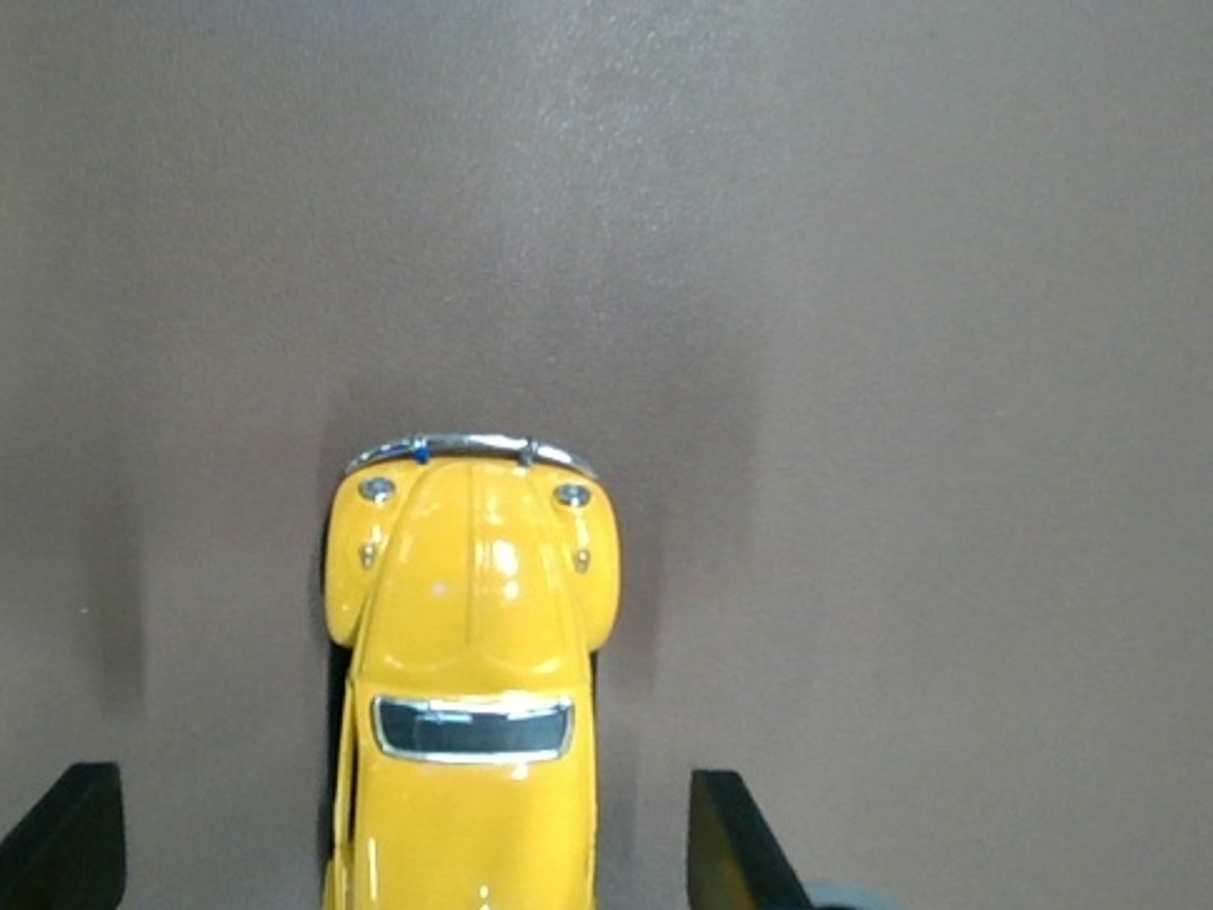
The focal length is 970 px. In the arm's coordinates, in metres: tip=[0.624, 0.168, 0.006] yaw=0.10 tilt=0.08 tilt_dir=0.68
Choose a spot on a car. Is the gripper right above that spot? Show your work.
Car: at (466, 761)
Where the gripper would land: (415, 791)
Offset right in the image ≈ 0.007 m
Offset up in the image ≈ 0.016 m
Image right, in the arm's axes = (cos(yaw), sin(yaw)) = (cos(0.10), sin(0.10)) = (0.995, 0.100)
Image up, in the arm's axes = (-sin(yaw), cos(yaw)) = (-0.100, 0.995)
Move = offset right * image right + offset up * image up = 0.007 * (0.995, 0.100) + 0.016 * (-0.100, 0.995) = (0.005, 0.017) m
Goal = tip + move = (0.624, 0.168) + (0.005, 0.017) = (0.629, 0.185) m
Distance to move = sqrt(0.005^2 + 0.017^2) = 0.018 m
Lined up (within 0.02 m)? 0.018 < 0.02, so yes
